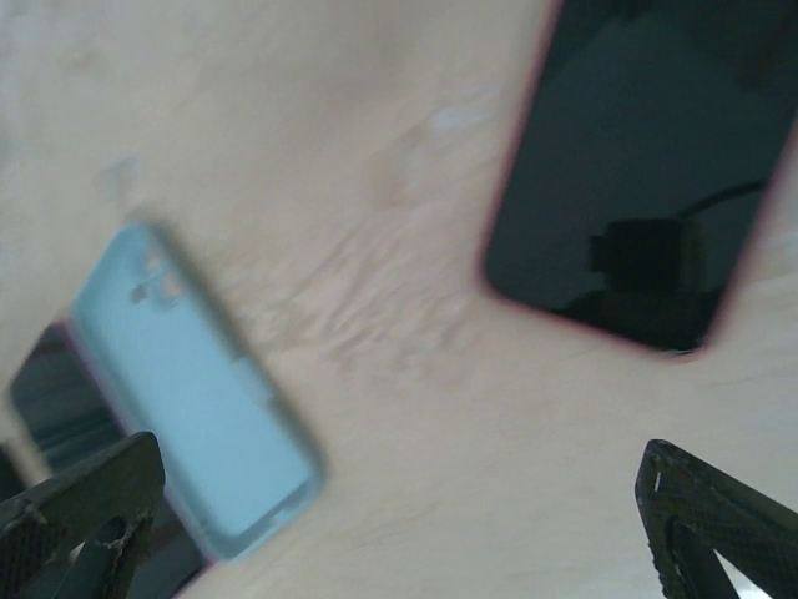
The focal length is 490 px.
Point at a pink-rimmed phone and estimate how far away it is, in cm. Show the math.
Position in the image: (648, 175)
Edges: (529, 114), (767, 188)
Size in pixels = √((767 - 529)² + (188 - 114)²) = 249 px
Real size ≈ 6.7 cm
Depth = focal length · real size / size in pixels = 490 · 6.7 / 249 = 13.2 cm
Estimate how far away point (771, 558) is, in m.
0.06
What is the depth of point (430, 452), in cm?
18.0
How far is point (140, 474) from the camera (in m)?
0.08
